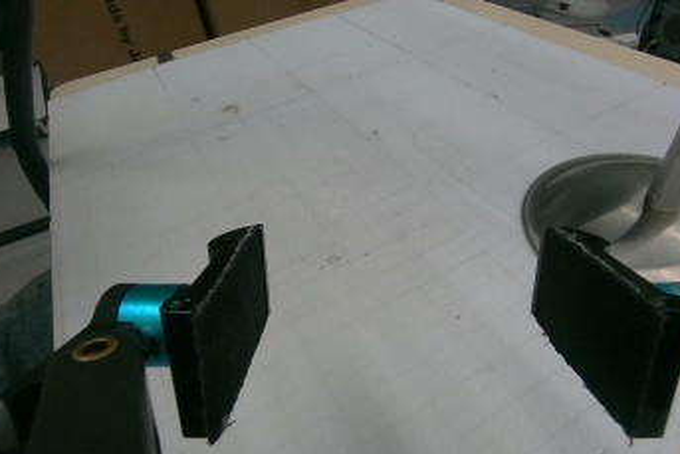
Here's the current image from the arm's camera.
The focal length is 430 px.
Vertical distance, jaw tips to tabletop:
11 centimetres
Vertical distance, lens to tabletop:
19 centimetres
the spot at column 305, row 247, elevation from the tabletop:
0 centimetres
